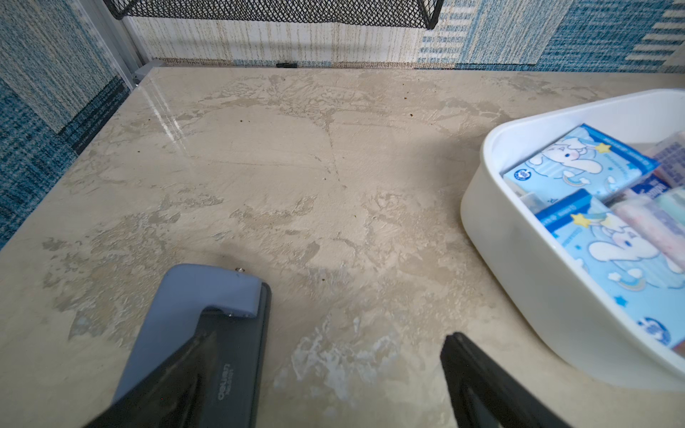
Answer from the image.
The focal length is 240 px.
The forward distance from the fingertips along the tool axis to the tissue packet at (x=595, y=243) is 1.7 inches.
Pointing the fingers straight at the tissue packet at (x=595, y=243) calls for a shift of 5.6 inches right and 0.5 inches up.
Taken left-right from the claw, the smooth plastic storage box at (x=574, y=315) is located 4.7 inches right.
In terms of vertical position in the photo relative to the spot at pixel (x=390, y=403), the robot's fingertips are further up.
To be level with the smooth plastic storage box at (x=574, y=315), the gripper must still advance 0.8 inches.
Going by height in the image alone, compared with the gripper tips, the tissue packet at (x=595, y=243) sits higher.
